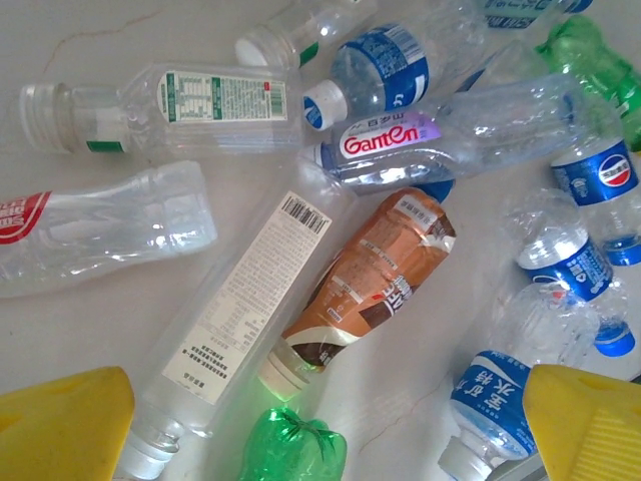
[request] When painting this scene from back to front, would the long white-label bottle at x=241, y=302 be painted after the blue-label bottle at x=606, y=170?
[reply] yes
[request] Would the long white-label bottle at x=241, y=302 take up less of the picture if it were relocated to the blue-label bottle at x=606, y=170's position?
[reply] yes
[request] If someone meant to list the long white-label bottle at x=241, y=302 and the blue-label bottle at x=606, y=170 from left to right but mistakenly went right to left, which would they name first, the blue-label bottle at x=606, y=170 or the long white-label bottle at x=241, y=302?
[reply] the blue-label bottle
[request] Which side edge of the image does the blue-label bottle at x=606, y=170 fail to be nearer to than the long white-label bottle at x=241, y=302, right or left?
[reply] left
